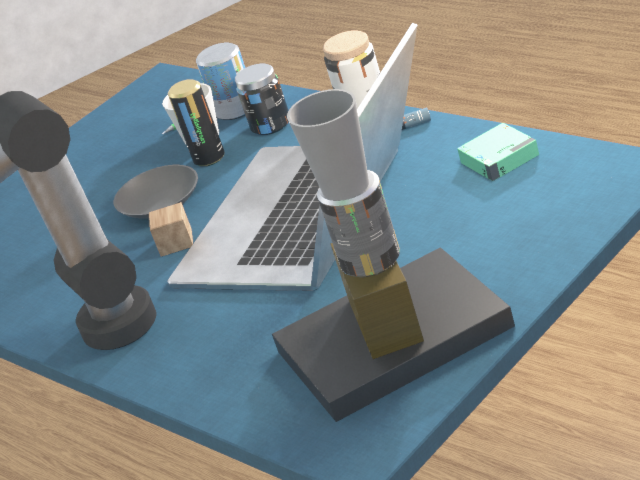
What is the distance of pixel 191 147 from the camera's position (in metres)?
2.25

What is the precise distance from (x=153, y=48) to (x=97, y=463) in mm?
2136

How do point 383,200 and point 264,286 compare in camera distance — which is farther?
point 264,286

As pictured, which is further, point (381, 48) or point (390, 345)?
point (381, 48)

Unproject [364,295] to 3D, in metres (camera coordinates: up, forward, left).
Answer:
(-0.064, 1.650, -0.051)

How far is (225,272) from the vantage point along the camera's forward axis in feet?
6.49

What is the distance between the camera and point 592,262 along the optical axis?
70.72 inches

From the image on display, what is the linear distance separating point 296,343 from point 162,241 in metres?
0.38

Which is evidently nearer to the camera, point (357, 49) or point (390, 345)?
point (390, 345)

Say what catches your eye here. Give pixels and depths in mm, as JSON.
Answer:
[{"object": "jar", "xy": [262, 99], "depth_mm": 2257}, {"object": "cup", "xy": [331, 142], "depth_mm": 1568}]

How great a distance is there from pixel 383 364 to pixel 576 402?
1.32 meters

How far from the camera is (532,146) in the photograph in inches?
79.38

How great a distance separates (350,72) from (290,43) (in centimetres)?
254.8

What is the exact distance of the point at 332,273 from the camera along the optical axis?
6.321 feet

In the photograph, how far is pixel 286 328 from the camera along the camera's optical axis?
70.76 inches

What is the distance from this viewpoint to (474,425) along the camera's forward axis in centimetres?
294.2

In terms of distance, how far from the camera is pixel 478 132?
212.6 centimetres

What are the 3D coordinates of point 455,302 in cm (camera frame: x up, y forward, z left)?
(-7.6, 174.6, -16.6)
